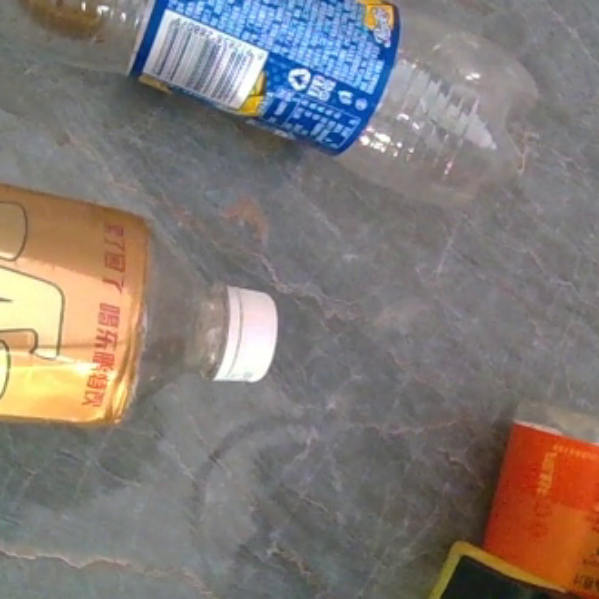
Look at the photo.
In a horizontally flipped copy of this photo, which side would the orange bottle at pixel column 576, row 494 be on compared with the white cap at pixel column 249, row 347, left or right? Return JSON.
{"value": "left"}
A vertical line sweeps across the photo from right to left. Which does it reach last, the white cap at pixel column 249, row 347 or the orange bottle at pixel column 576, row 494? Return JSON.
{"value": "the white cap"}
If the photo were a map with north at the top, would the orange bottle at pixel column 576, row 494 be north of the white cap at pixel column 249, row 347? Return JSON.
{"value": "no"}
